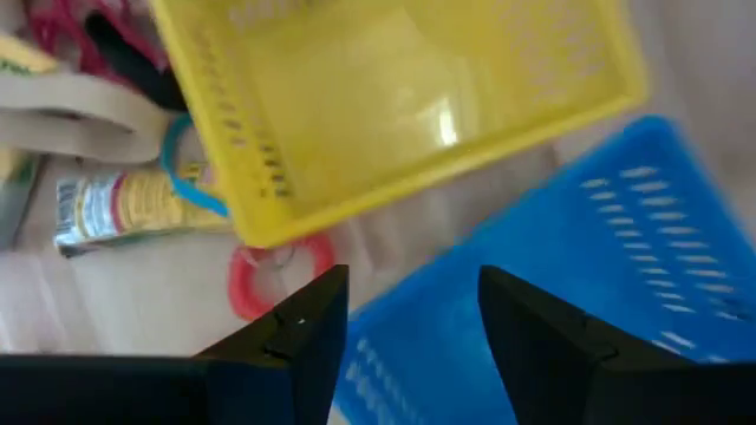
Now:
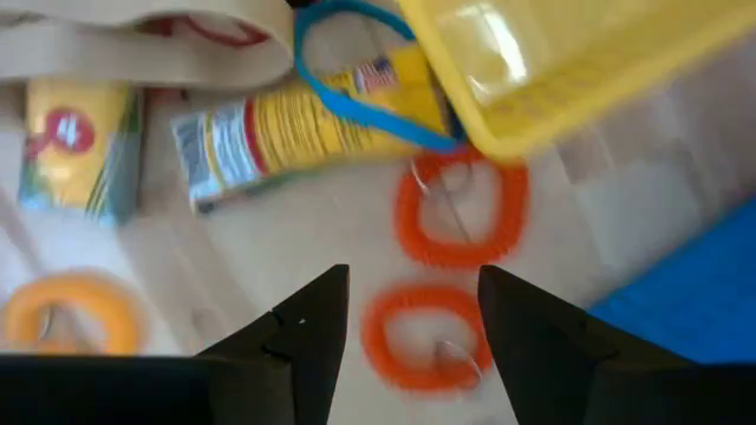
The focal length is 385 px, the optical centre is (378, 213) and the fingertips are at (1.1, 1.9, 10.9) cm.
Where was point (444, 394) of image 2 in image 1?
out of view
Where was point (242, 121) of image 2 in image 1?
[111, 189]
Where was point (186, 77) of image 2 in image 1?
[72, 151]
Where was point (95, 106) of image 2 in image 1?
out of view
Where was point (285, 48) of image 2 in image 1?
[150, 144]
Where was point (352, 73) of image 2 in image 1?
[201, 168]
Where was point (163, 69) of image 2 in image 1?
[53, 142]
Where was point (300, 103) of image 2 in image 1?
[159, 183]
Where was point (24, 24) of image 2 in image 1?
out of view
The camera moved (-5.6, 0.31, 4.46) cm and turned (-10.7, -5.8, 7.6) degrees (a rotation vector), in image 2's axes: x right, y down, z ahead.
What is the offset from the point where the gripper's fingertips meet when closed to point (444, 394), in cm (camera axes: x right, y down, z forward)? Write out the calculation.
Match in image 1: out of view, so can't triangulate
Depth by eye: about 16.1 cm
Right of the camera = (x - centre x) * depth / focal length = (444 - 378) * 16.1 / 385 = 2.8 cm
Down from the camera = (y - centre y) * depth / focal length = (394 - 213) * 16.1 / 385 = 7.6 cm
Offset = (right, down, depth) - fingertips = (2.8, 7.6, 16.1) - (1.1, 1.9, 10.9) = (1.7, 5.7, 5.2) cm
Is that point where the fingertips would close? no
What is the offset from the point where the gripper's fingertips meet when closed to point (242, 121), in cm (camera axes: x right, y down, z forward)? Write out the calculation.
Match in image 1: (111, 189)
Lens distortion: small
With the camera's turn undone = (111, 189) rotated by (10.7, 5.8, -7.6) degrees = (155, 151)
Parallax in x = 155 - 242 = -87 px
Pixels from centre = 155 - 378 = -223 px
Depth = (focal length * move right - pixels from centre * move ahead) / parallax = (385 * (-5.6) - (-223) * 4.46) / (-87) = (-2156 - (-994.58)) / (-87) = -1161.42 / (-87) = 13.3 cm
Right of the camera = (x - centre x) * depth / focal length = (242 - 378) * 13.3 / 385 = -4.7 cm
Down from the camera = (y - centre y) * depth / focal length = (121 - 213) * 13.3 / 385 = -3.2 cm
Offset = (right, down, depth) - fingertips = (-4.7, -3.2, 13.3) - (1.1, 1.9, 10.9) = (-5.8, -5.1, 2.4) cm
Is that point where the fingertips would close? no
